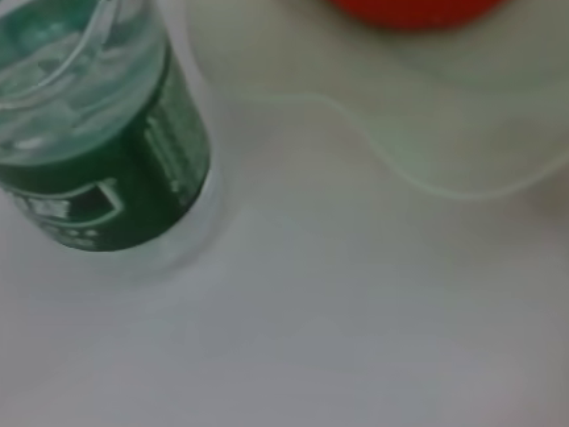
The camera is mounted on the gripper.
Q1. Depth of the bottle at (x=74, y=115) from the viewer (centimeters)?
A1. 17.0 cm

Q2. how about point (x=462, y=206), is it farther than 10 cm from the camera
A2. yes

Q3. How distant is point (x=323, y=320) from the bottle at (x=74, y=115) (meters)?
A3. 0.104 m

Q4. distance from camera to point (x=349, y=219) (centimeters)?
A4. 25.3 cm

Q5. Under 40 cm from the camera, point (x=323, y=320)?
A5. yes

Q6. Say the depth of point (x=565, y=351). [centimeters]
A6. 22.9 cm

